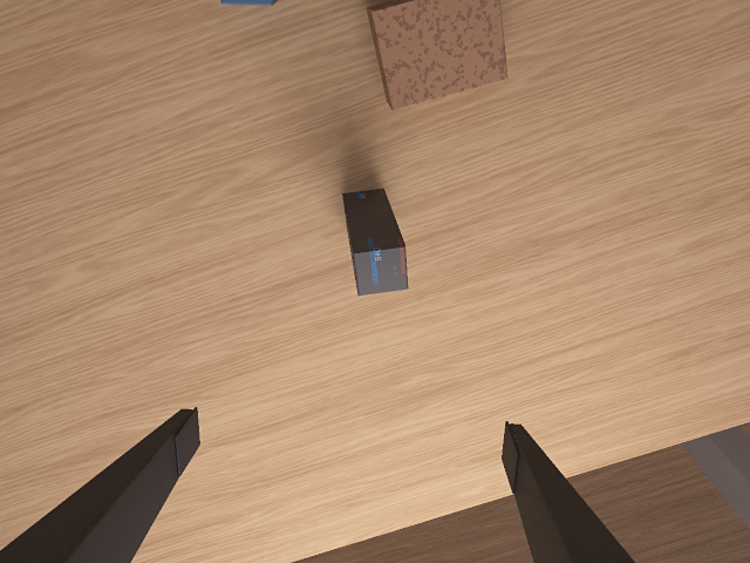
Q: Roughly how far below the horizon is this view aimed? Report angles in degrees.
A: 59 deg.
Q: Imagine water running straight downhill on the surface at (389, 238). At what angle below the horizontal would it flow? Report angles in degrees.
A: 90 deg.
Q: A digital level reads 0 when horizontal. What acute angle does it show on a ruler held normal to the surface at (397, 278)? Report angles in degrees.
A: 90 deg.
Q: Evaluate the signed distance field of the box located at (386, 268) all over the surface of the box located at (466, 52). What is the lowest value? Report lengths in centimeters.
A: 5 centimeters.
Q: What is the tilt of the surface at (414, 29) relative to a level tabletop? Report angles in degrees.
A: 0 deg.
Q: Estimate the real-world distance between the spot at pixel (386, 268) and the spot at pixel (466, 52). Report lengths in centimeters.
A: 12 centimeters.
